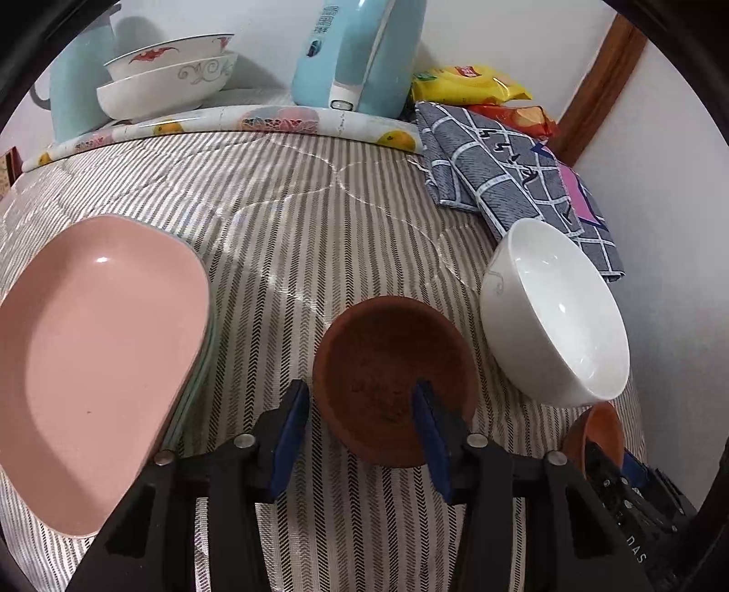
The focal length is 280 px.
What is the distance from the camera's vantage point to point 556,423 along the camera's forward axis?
0.486 feet

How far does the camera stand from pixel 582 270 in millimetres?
157

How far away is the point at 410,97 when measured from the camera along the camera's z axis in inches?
10.52

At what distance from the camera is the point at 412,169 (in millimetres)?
246

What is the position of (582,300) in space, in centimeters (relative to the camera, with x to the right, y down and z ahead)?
(16.4, -1.2, 15.8)

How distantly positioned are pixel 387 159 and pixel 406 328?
0.20 metres

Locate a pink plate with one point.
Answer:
[91, 359]

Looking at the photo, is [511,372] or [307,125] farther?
[307,125]

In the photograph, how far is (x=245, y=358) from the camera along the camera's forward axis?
0.411ft

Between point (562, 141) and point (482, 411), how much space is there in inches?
22.59

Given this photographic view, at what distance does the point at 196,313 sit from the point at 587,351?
22.5 centimetres

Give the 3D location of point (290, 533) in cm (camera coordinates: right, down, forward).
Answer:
(-3.0, 9.2, 9.0)

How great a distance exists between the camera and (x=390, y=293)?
6.44 inches

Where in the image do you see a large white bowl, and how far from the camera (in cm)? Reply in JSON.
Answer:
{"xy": [554, 313], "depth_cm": 16.7}

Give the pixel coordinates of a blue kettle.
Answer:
(360,50)

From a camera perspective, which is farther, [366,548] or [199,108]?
[199,108]

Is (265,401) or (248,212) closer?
(265,401)

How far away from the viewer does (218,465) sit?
61 mm

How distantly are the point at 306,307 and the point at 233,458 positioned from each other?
0.305 feet

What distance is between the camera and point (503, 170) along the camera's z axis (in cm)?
17.7
